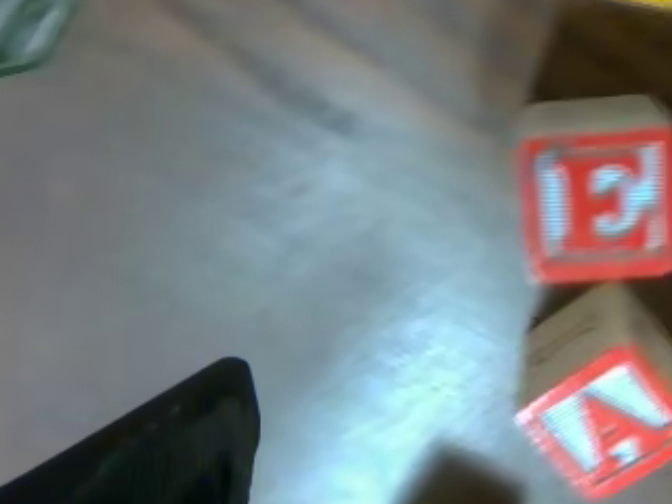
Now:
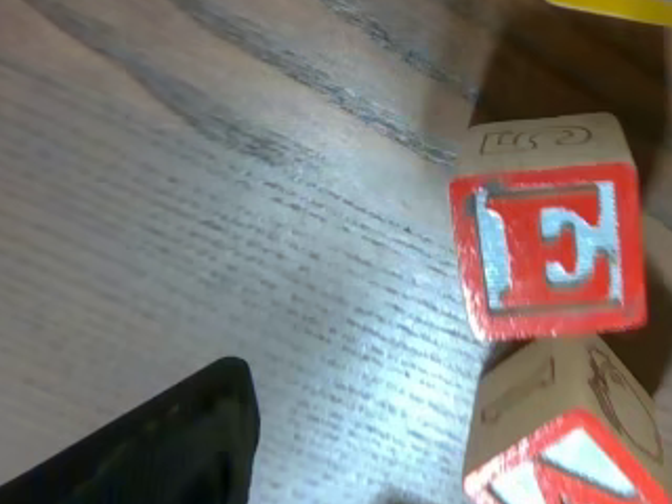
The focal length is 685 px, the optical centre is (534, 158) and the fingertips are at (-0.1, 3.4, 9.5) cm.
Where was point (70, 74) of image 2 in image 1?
[179, 59]
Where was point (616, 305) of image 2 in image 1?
[656, 254]
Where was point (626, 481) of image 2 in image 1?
[662, 413]
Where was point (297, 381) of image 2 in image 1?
[361, 335]
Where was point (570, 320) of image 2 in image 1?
[615, 266]
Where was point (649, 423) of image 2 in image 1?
out of view
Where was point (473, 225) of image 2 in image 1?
[533, 183]
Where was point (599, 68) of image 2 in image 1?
[639, 57]
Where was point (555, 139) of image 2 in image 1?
[604, 112]
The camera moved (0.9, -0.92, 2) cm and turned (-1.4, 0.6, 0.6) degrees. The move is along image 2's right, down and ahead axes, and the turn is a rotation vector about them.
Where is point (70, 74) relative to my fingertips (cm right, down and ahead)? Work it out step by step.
Match in image 1: (179, 59)
Lens distortion: small
Corrected for the turn = (179, 59) rotated by (1.4, -0.6, -0.6) degrees = (167, 45)
Parallax in x = 167 - 70 = 97 px
Pixels from centre = 167 - 534 = -367 px
Depth = (focal length * move right - pixels from centre * move ahead) / parallax = (685 * 0.9 - (-367) * 2) / 97 = (616.5 - (-734)) / 97 = 1350.5 / 97 = 13.9 cm
Right of the camera = (x - centre x) * depth / focal length = (70 - 534) * 13.9 / 685 = -9.4 cm
Down from the camera = (y - centre y) * depth / focal length = (74 - 158) * 13.9 / 685 = -1.7 cm
From the fingertips = (right, down, depth) - fingertips = (-9.4, -1.7, 13.9) - (-0.1, 3.4, 9.5) = (-9.3, -5.1, 4.4) cm
Between the fingers? no
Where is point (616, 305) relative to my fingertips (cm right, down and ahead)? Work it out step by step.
Match in image 1: (656, 254)
Lens distortion: small
Corrected for the turn = (656, 254) rotated by (1.4, -0.6, -0.6) degrees = (649, 236)
Parallax in y = 236 - 305 = -69 px
Pixels from centre = 236 - 158 = 78 px
Depth = (focal length * move down - pixels from centre * move ahead) / parallax = (685 * (-0.92) - 78 * 2) / (-69) = (-630.2 - 156) / (-69) = -786.2 / (-69) = 11.4 cm
Right of the camera = (x - centre x) * depth / focal length = (616 - 534) * 11.4 / 685 = 1.4 cm
Down from the camera = (y - centre y) * depth / focal length = (305 - 158) * 11.4 / 685 = 2.4 cm
From the fingertips = (right, down, depth) - fingertips = (1.4, 2.4, 11.4) - (-0.1, 3.4, 9.5) = (1.5, -1.0, 1.9) cm
Between the fingers? no
